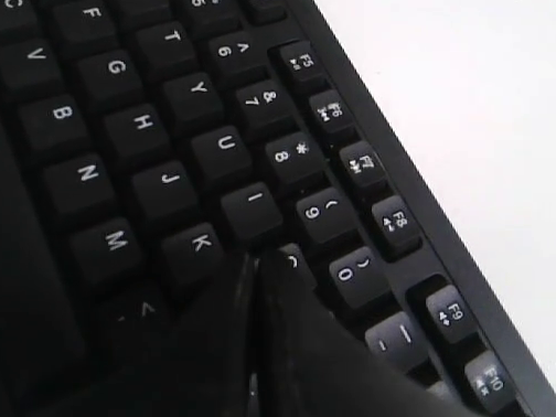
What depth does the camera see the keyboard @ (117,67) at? 15.1 centimetres.
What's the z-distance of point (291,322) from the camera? 8.6 centimetres.
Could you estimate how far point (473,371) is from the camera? 15.4 centimetres.
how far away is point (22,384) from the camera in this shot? 12.1 centimetres.
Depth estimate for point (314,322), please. 8.6 centimetres.
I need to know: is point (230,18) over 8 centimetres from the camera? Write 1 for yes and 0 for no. 1
